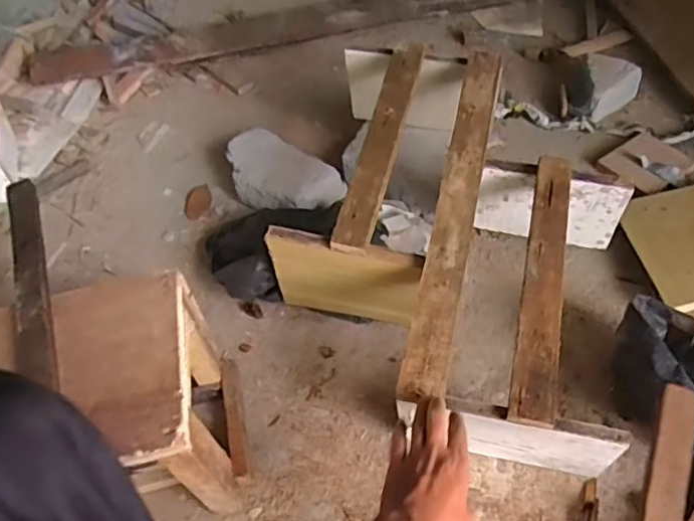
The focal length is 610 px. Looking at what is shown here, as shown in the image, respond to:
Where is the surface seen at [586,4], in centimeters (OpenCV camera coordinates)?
(54.3, -58.1, 134.5)

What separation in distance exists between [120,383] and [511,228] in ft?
1.87

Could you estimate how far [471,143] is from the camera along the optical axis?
81.9 centimetres

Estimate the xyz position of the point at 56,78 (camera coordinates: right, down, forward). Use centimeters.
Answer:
(-61.8, -38.8, 135.1)

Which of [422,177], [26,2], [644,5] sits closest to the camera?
[422,177]

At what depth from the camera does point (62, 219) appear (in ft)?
3.60

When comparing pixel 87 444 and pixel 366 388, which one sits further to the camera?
pixel 366 388

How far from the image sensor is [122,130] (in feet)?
4.12

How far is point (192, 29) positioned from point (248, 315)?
2.654ft

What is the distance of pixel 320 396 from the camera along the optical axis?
0.84 meters

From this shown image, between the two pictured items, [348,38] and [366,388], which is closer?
[366,388]

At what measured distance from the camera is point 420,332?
2.245 ft

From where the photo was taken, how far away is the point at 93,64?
134.6cm

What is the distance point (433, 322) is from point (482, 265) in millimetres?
292

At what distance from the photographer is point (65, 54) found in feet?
4.53

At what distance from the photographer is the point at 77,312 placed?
0.71 metres

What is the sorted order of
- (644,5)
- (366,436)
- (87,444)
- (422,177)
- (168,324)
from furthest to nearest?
1. (644,5)
2. (422,177)
3. (366,436)
4. (168,324)
5. (87,444)

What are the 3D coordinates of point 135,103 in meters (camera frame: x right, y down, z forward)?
(-0.438, -0.326, 1.299)

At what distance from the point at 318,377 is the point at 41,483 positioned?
1.936 feet

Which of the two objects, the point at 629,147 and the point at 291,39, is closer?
the point at 629,147

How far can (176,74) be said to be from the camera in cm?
133.5

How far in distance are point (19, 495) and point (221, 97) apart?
110.3cm

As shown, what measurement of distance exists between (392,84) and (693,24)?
76.7 centimetres
